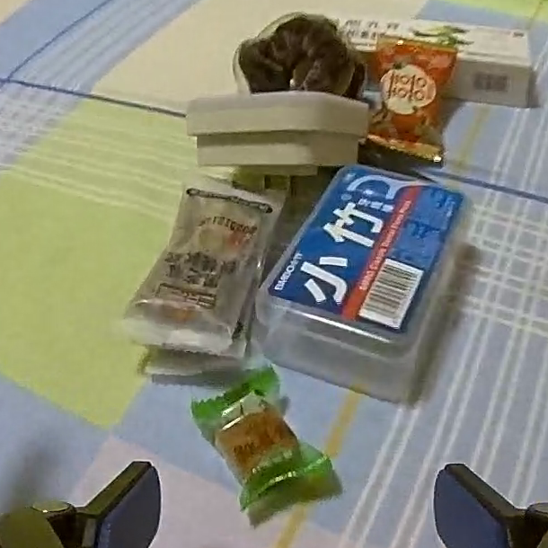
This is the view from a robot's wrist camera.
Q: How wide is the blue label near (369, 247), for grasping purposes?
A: About 4.8 centimetres.
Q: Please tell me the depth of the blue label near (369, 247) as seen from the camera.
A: About 22.9 centimetres.
